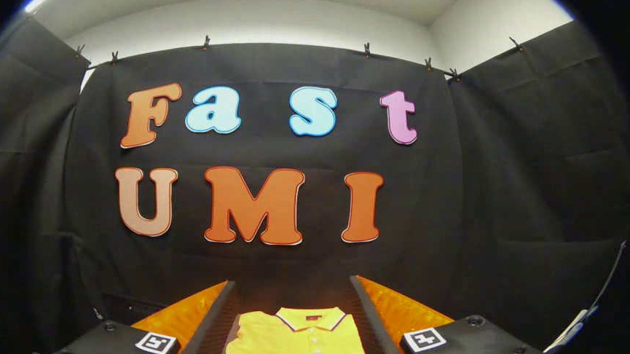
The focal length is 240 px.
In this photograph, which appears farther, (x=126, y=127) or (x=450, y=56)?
(x=450, y=56)

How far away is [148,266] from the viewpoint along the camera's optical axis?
73.3 cm

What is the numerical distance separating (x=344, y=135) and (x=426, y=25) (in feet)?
5.766

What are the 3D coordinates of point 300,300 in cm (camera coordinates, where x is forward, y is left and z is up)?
(84.7, 4.9, -58.8)

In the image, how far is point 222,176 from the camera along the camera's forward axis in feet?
2.678

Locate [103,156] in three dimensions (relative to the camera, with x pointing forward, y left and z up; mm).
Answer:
(705, 915, 110)

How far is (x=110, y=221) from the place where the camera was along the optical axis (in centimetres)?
70.1

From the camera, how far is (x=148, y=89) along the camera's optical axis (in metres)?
0.785

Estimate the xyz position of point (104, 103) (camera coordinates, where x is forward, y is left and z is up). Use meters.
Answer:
(0.704, 0.978, 0.417)

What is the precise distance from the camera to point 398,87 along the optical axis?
1.098 metres

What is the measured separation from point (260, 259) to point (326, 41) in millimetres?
1389

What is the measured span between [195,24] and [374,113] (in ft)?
4.136

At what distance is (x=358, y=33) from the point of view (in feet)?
4.169

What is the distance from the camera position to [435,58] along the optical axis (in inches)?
55.75

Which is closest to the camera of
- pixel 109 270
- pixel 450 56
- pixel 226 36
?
pixel 109 270

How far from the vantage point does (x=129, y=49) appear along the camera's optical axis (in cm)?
88.6

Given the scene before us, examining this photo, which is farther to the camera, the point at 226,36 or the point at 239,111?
the point at 226,36

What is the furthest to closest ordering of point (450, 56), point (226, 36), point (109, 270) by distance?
point (450, 56) → point (226, 36) → point (109, 270)

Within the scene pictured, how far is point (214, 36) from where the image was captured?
1.024 metres

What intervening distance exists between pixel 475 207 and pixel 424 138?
52.8 cm

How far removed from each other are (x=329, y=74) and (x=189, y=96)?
2.118ft

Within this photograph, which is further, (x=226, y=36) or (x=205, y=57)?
(x=226, y=36)

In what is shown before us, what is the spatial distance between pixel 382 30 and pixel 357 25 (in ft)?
0.665
